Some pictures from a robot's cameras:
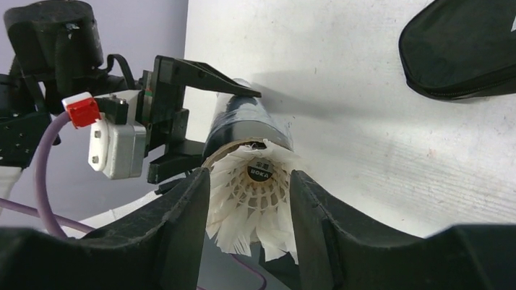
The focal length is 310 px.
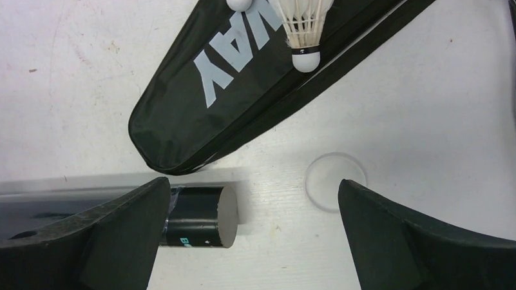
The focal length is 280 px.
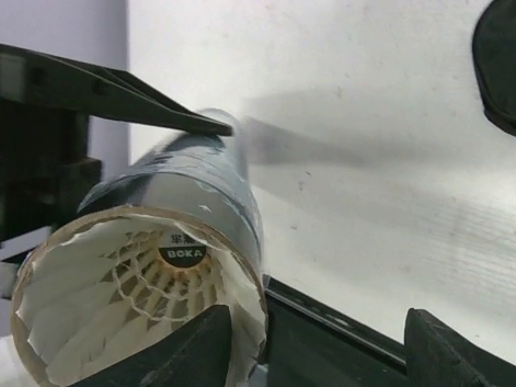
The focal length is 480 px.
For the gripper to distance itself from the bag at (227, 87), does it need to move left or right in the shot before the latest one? right
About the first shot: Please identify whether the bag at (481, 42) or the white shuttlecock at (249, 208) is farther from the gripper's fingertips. bag
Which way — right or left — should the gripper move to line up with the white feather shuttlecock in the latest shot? left
